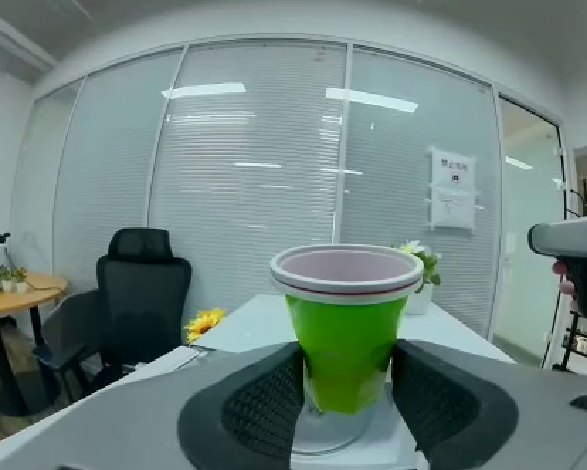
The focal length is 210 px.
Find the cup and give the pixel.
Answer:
[346,332]

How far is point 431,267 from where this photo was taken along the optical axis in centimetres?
35.1

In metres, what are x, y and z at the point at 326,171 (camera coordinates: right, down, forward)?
(0.174, -0.351, 1.138)

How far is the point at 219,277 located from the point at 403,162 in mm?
1236

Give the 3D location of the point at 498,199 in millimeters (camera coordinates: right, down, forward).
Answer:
(1343, -253, 1011)

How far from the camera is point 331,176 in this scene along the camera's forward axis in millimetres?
1135

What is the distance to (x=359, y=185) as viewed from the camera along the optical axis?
1.114 metres

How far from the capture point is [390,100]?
3.583 ft

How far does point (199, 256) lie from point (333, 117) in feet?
3.600

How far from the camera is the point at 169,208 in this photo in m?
1.239

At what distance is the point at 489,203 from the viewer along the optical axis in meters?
1.019

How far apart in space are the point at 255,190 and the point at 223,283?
1.771ft

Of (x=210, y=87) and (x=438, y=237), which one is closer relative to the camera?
(x=438, y=237)

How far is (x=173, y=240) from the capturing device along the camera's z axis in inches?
48.69

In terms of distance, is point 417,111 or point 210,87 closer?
point 417,111

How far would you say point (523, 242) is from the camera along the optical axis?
1.012m

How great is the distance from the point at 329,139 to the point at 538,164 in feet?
5.763
